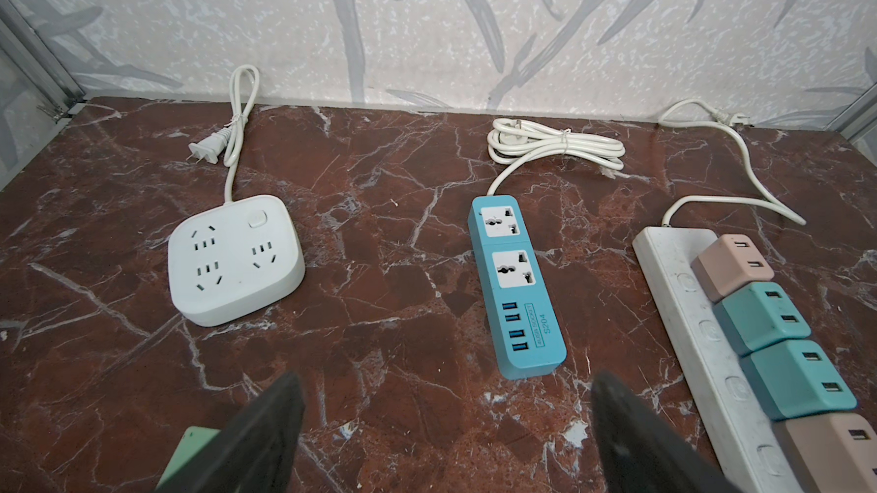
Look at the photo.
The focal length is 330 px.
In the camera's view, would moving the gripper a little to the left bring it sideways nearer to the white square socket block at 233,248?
Yes
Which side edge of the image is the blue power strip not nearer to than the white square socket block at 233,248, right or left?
Left
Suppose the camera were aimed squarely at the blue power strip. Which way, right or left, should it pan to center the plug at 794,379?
Right
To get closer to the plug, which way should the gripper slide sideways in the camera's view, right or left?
Right
